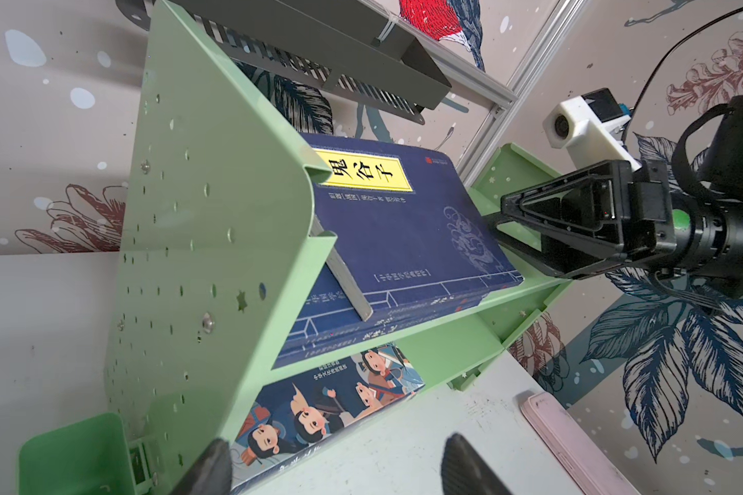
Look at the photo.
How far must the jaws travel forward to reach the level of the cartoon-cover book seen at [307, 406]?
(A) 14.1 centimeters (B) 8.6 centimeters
(A) 14.1 centimeters

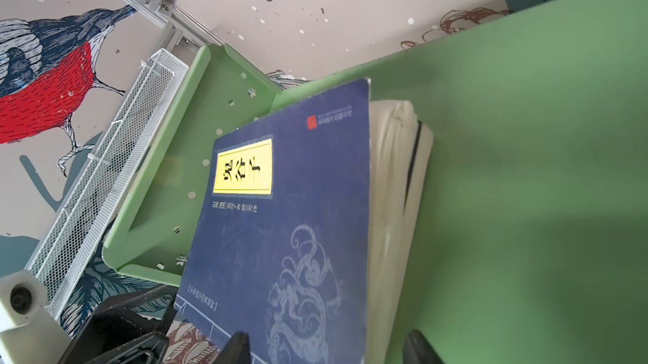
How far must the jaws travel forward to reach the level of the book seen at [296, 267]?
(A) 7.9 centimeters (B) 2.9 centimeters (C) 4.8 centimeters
(C) 4.8 centimeters

